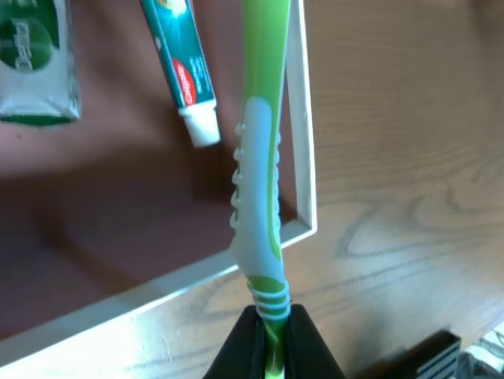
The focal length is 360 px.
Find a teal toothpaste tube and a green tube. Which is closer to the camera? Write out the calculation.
Teal toothpaste tube: pixel (182, 71), depth ≈ 17.7 cm
Green tube: pixel (30, 60), depth ≈ 11.4 cm
Compare the depths: 11.4 < 17.7
Closer to the camera: green tube
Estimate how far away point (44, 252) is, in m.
0.179
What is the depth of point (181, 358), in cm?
24.4
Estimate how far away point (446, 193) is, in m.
0.396
